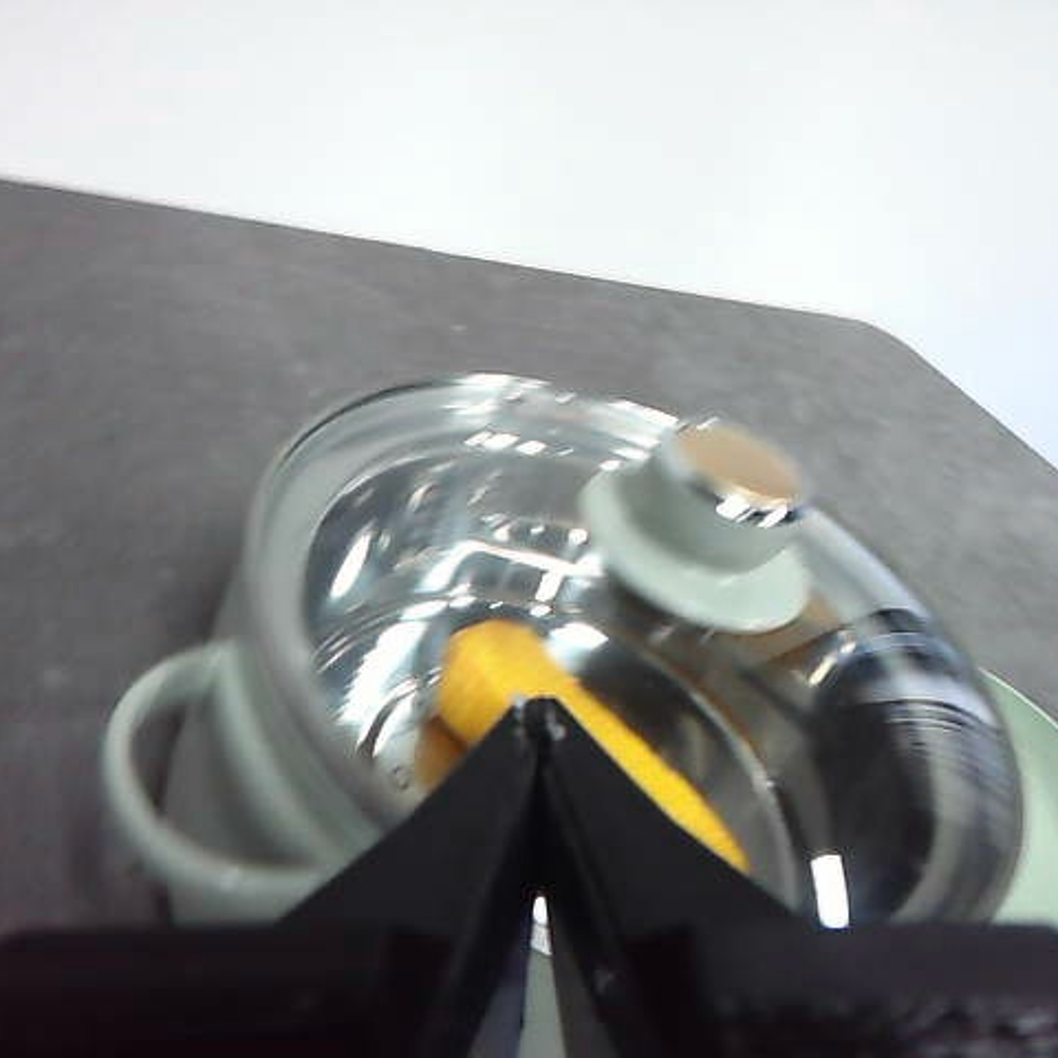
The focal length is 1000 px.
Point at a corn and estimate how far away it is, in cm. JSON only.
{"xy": [499, 673], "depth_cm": 33.8}
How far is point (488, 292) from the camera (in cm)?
80.6
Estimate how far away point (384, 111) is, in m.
0.742
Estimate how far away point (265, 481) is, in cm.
28.6
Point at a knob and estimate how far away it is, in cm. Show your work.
Position in the image: (708, 519)
Edge pixels: (656, 445), (772, 630)
Size in pixels = √((772 - 656)² + (630 - 445)²) = 218 px
True size ≈ 5.8 cm
Distance from the camera = focal length · true size / size in pixels = 1000 · 5.8 / 218 = 26.6 cm
